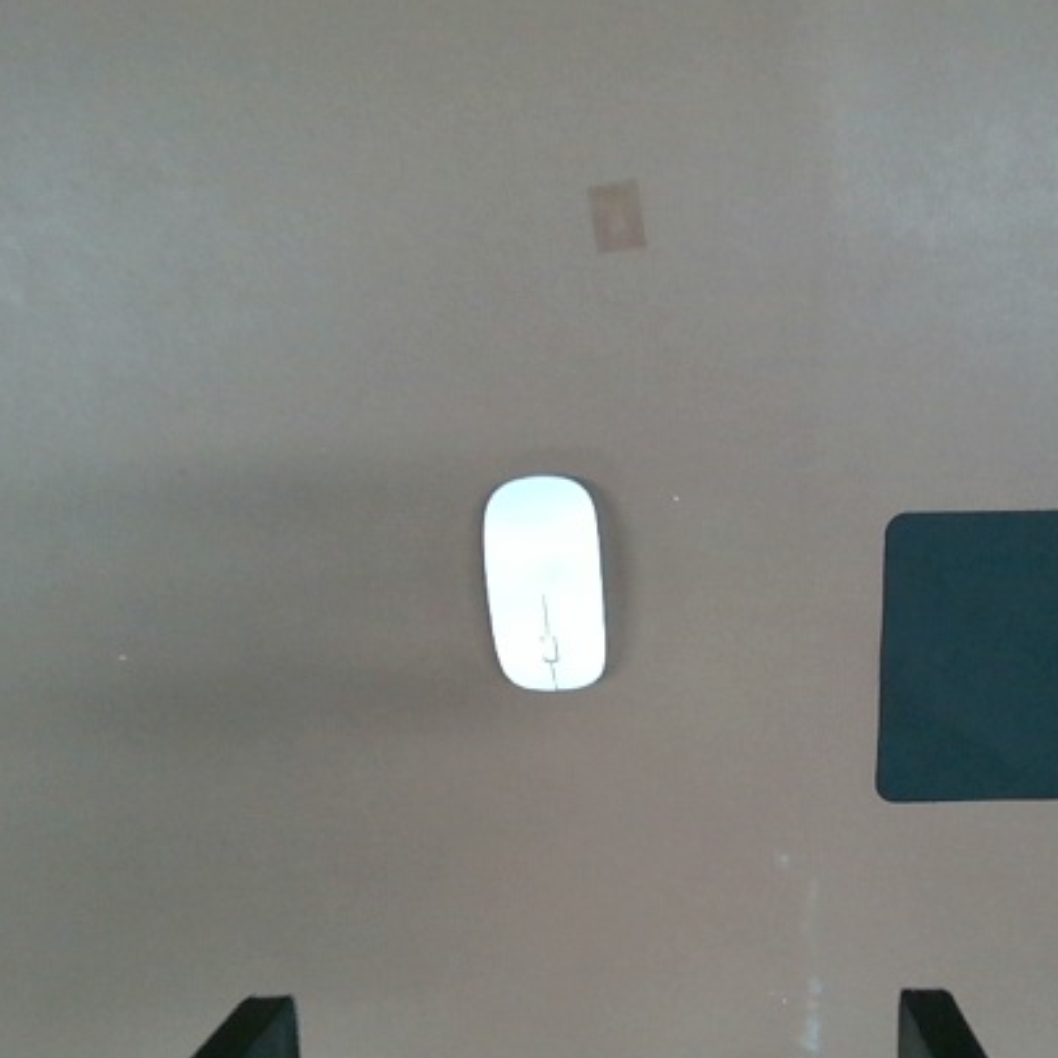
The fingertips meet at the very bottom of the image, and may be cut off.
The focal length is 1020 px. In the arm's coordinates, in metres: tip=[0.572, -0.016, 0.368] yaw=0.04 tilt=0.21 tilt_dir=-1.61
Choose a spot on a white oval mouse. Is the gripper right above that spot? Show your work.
White oval mouse: at (540, 517)
Where the gripper would land: (658, 533)
Error right in the picture: about -0.058 m
Error up in the picture: about 0.011 m
Picture right, in the arm's axes = (cos(yaw), sin(yaw)) = (cos(0.04), sin(0.04)) = (0.999, 0.040)
Picture up, in the arm's axes = (-sin(yaw), cos(yaw)) = (-0.040, 0.999)
Move = error right * picture right + error up * picture up = -0.058 * (0.999, 0.040) + 0.011 * (-0.040, 0.999) = (-0.058, 0.009) m
Goal = tip + move = (0.572, -0.016) + (-0.058, 0.009) = (0.514, -0.007) m
Distance to move = sqrt((-0.058)^2 + 0.009^2) = 0.059 m
Lined up (within 0.02 m)? 0.059 >= 0.02, so no
